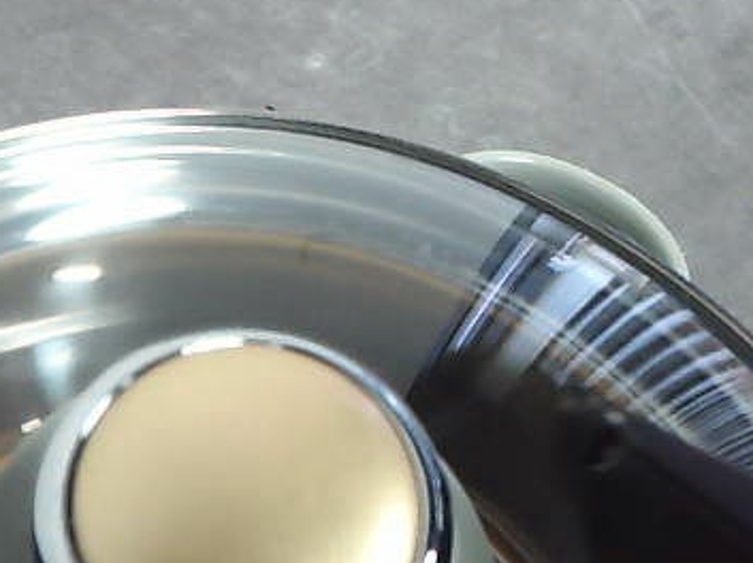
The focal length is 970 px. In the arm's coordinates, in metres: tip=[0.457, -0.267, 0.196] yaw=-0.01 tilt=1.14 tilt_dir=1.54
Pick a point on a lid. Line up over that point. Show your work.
Lid: at (186, 355)
Spot straight below the gripper: (241, 420)
Offset right in the picture ≈ -0.007 m
Offset up in the picture ≈ -0.001 m
Picture right, in the arm's axes = (cos(yaw), sin(yaw)) = (cos(-0.01), sin(-0.01)) = (1.000, -0.010)
Picture up, in the arm's axes = (-sin(yaw), cos(yaw)) = (0.010, 1.000)
Move = offset right × picture right + offset up × picture up = -0.007 × (1.000, -0.010) + (-0.001) × (0.010, 1.000) = (-0.007, -0.001) m
New position = tip + move = (0.457, -0.267) + (-0.007, -0.001) = (0.450, -0.268) m
Distance to move = √((-0.007)² + (-0.001)²) = 0.007 m
Lined up already (within 0.02 m)? 0.007 < 0.02, so yes
